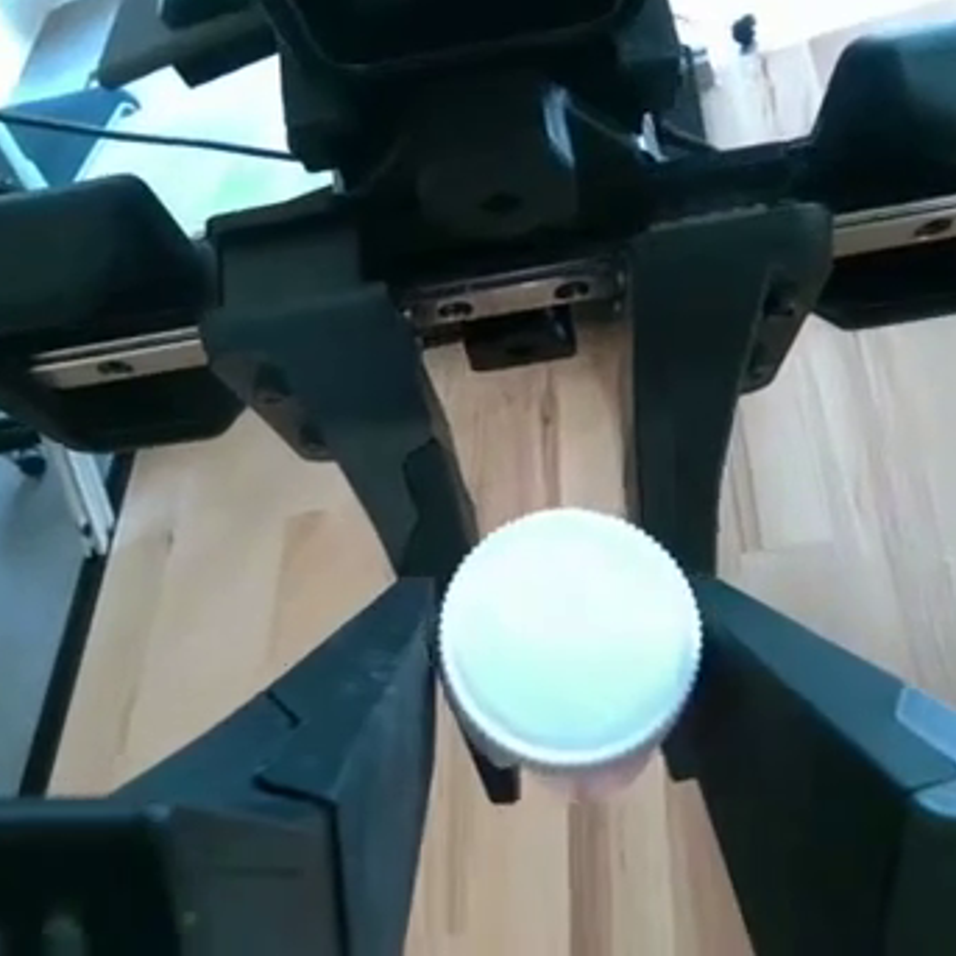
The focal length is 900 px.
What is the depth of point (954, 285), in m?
0.15
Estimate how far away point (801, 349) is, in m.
0.47
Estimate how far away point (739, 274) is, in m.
0.13
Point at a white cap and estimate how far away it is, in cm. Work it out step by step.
Location: (569, 636)
Edge pixels: (508, 764), (629, 522)
Size in pixels = √((629 − 508)² + (764 − 522)²) = 271 px
Real size ≈ 2.6 cm
Distance = focal length × real size ÷ size in pixels = 900 × 2.6 ÷ 271 = 8.6 cm
